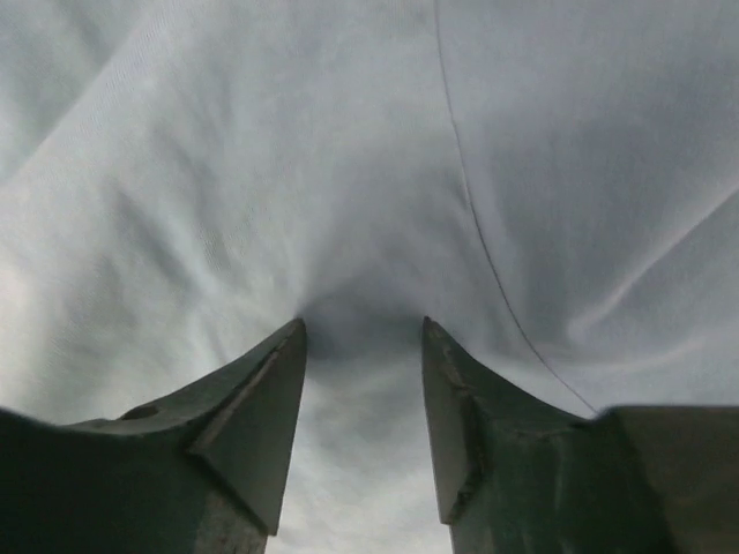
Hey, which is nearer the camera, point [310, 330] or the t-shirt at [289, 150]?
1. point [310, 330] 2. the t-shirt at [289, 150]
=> 2
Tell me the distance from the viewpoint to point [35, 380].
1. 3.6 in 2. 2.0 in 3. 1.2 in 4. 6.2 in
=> 4
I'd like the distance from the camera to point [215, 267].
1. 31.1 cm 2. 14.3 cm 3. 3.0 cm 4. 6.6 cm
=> 2
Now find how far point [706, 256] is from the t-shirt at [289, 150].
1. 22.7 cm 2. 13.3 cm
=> 2
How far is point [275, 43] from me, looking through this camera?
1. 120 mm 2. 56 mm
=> 1
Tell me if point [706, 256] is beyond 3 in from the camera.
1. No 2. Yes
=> 2
